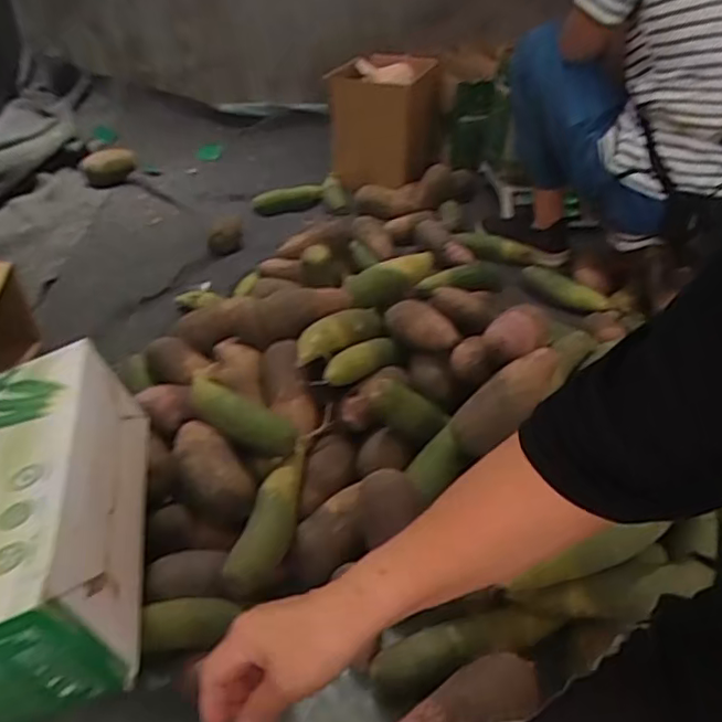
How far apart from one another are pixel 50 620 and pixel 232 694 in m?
0.148

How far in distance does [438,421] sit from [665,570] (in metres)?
0.338

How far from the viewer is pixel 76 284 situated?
144.2 centimetres

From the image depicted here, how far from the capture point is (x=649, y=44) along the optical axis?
3.465 ft

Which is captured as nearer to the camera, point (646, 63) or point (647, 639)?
point (647, 639)

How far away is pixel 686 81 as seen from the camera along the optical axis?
101.9 cm

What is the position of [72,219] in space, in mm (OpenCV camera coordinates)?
(-728, -358, 1577)

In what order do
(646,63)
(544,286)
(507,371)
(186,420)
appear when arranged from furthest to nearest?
(544,286) → (646,63) → (186,420) → (507,371)

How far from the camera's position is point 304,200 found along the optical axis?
162.1 centimetres

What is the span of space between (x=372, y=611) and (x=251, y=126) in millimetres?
1977

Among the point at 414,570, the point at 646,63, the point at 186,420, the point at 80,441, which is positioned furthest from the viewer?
the point at 646,63

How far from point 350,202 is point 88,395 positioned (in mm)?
1127

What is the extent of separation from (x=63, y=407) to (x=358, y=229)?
0.903 metres

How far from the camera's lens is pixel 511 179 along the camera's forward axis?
157.8cm

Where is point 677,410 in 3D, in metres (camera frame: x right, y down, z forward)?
(0.155, 0.024, 0.305)

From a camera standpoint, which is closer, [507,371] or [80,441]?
[80,441]

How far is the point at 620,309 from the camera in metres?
1.221

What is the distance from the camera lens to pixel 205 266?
136.6cm

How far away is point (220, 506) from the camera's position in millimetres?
752

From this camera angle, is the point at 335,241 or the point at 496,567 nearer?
the point at 496,567

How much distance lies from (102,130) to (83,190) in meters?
0.623

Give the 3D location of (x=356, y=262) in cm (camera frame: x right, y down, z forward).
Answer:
(-1.1, -21.9, 138.2)

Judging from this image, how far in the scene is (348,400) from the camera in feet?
2.910
